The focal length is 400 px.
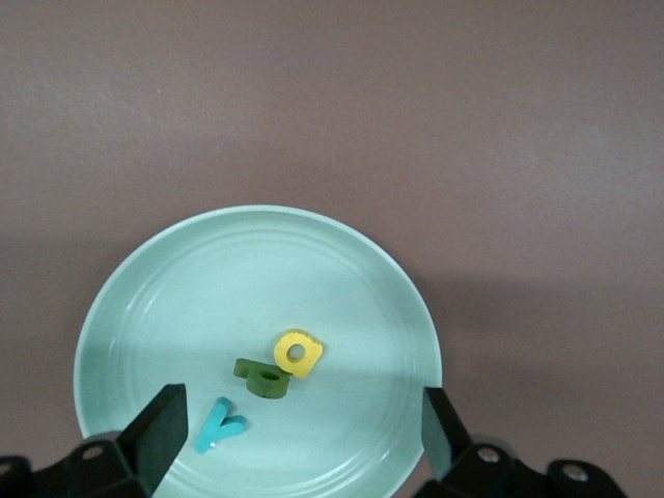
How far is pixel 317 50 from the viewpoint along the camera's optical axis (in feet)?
0.735

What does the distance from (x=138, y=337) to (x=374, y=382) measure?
141mm

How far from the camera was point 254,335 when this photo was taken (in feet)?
0.780

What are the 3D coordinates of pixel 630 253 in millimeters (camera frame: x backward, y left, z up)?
(-250, -186, -2)

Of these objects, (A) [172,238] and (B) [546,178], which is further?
(B) [546,178]

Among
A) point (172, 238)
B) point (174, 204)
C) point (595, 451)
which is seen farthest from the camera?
point (595, 451)

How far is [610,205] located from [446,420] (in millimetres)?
200

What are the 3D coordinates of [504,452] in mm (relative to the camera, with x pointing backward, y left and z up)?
(-104, -45, -53)

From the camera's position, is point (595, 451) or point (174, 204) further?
point (595, 451)

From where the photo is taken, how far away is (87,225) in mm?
228

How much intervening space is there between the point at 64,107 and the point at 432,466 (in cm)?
25.1

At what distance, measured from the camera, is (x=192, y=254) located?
0.223 m

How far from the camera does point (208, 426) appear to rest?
23.7 centimetres

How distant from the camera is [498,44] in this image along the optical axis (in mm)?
230

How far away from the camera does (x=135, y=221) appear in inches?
9.02

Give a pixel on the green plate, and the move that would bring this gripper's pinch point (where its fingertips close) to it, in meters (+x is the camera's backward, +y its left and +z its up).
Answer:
(157, 301), offset (-0.063, 0.090, 0.031)

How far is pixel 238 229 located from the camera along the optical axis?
8.66 inches

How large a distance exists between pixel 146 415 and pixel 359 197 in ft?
0.513
